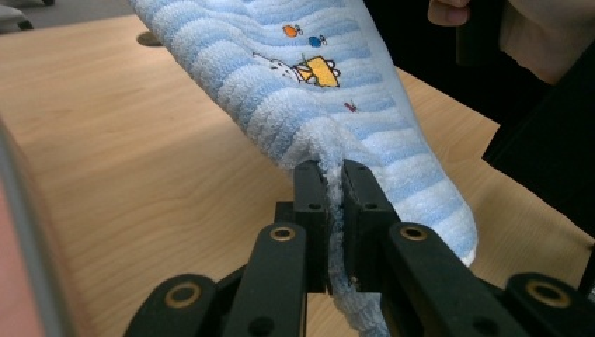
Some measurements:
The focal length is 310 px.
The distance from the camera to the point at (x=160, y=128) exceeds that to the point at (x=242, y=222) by 5.8 cm.
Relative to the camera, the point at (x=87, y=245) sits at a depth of 20.6 cm.
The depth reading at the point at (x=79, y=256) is 20.1 cm.
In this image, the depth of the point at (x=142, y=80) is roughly 33.9 cm.
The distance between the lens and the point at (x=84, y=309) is 18.0 cm.
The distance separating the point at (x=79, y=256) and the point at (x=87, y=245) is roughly 0.8 cm.
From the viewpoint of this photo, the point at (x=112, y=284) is 19.2 cm away.
